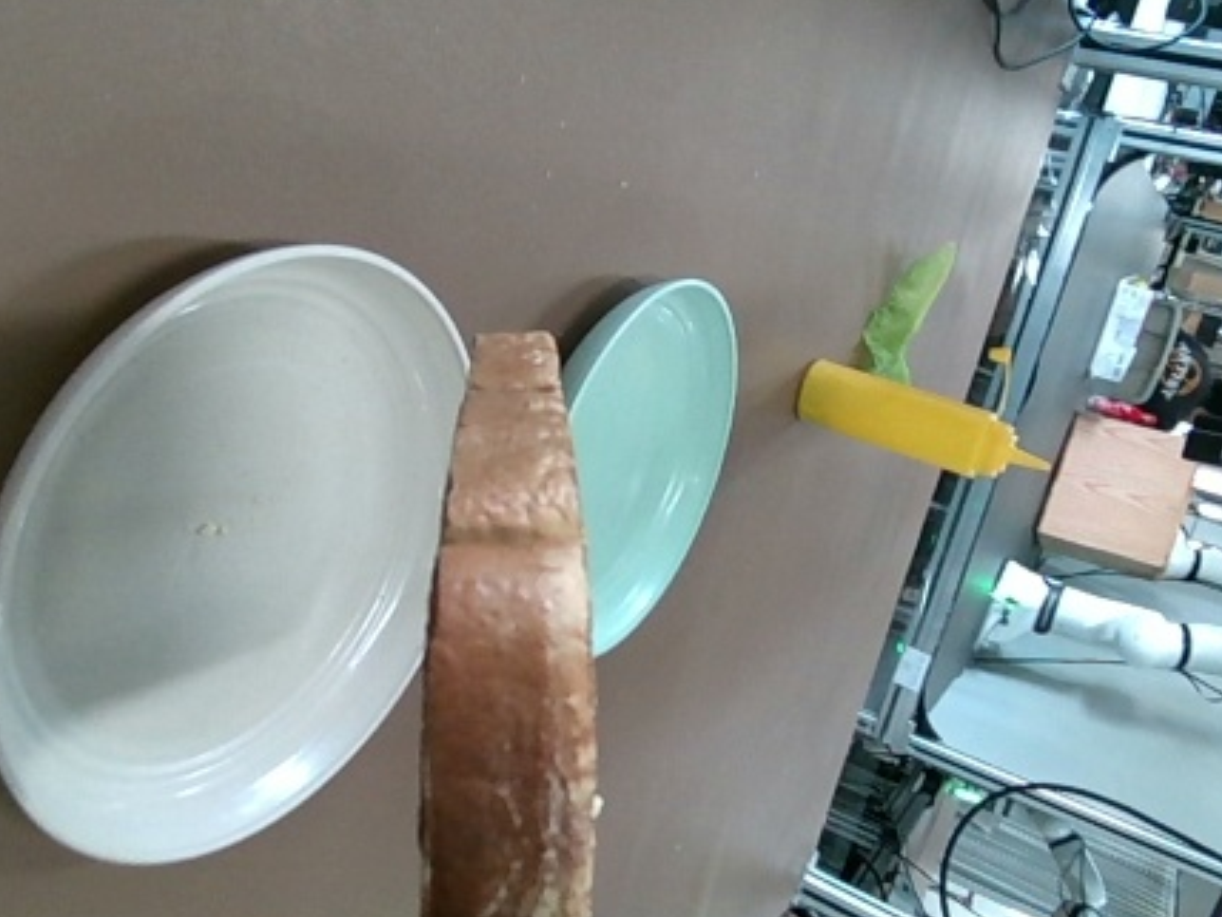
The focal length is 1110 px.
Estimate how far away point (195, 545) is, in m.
0.338
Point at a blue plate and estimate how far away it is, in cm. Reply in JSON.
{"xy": [650, 383], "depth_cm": 56.9}
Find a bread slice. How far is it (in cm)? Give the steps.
Pixel: (511, 690)
Edges: (423, 768), (593, 768)
Apparent size = 593 - 423 = 170 px
True size ~ 1.8 cm
Depth = focal length * true size / apparent size = 1110 * 1.8 / 170 = 11.8 cm
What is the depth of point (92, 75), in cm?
26.3
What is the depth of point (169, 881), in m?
0.388
